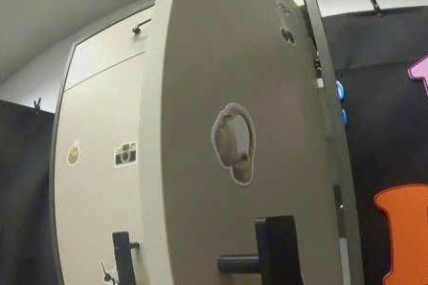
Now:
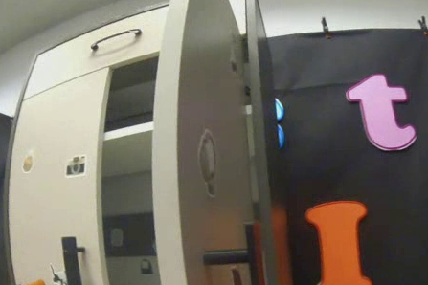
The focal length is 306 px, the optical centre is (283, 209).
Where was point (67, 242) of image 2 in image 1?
[119, 238]
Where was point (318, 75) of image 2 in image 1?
[376, 53]
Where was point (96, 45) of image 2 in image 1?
[137, 29]
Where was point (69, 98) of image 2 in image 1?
[110, 86]
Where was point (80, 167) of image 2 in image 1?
[131, 155]
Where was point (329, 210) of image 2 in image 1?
[399, 195]
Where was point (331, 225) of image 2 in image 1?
[401, 210]
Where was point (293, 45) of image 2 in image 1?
[346, 24]
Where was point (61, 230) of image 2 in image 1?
[111, 225]
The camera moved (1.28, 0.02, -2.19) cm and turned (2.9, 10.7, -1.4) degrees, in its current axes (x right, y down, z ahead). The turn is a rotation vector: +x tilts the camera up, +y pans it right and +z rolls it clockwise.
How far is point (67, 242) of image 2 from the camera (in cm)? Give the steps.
In image 1: (119, 238)
Lens distortion: too large to triangulate
Depth by eye ~ 17.4 cm
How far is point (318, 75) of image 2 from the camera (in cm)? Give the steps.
In image 1: (376, 53)
Lens distortion: too large to triangulate
Depth by eye ~ 43.0 cm
